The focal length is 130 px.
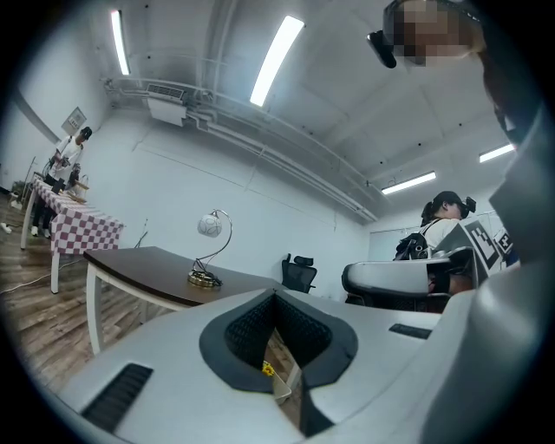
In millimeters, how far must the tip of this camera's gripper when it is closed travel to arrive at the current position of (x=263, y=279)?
1127

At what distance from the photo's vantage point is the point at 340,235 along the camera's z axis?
3.142m

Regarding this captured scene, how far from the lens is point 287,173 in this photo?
2.798 m

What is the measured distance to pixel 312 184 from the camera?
2597 millimetres

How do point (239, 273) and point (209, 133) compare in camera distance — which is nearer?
point (239, 273)

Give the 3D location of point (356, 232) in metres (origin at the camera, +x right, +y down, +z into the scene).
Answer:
(2.357, 0.307, 3.445)

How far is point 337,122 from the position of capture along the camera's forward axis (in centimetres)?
202.5

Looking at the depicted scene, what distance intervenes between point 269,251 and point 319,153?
250.5cm

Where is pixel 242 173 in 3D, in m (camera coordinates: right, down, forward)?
(-0.647, -0.956, 2.397)

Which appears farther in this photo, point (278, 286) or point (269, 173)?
point (269, 173)

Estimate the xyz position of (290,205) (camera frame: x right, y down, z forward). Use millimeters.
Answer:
(316, -362, 2703)

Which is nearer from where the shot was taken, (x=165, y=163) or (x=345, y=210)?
(x=165, y=163)

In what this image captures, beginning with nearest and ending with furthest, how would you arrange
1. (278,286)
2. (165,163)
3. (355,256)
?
(278,286) < (165,163) < (355,256)

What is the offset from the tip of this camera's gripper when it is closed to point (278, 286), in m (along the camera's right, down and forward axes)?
(0.016, 0.467, 0.882)

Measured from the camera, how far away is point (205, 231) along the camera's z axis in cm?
58.8

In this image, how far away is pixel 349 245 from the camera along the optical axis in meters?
3.236

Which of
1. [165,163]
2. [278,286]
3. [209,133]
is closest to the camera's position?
[278,286]

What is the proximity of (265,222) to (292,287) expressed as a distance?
4.024 feet

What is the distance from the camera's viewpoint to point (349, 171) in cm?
291.1

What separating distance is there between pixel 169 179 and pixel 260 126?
6.185 feet

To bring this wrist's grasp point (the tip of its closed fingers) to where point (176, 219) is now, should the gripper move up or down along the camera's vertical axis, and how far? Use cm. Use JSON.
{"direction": "up", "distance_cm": 9.4}

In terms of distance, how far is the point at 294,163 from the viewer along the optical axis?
221.6cm

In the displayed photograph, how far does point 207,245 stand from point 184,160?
162.0 cm

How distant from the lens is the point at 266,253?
234.4 cm

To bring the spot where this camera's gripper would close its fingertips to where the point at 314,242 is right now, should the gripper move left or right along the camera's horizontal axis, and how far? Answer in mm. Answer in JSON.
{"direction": "right", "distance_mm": 838}

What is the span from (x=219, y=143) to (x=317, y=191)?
2446mm

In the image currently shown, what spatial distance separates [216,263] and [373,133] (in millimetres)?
3796
